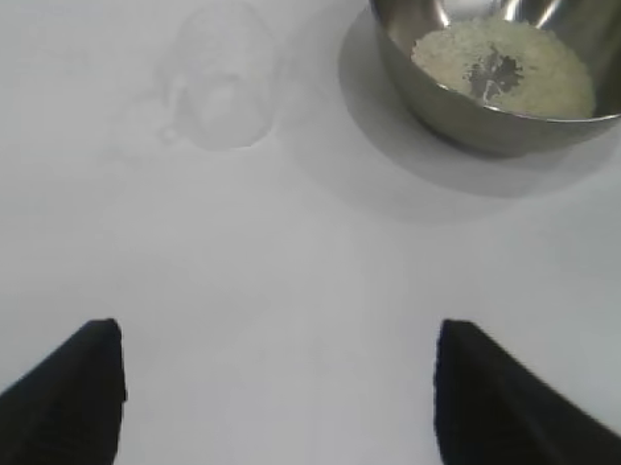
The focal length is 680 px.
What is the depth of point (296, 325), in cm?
40.6
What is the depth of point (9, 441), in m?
0.08
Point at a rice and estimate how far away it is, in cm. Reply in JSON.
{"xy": [514, 66], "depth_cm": 50.5}
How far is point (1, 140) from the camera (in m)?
0.46
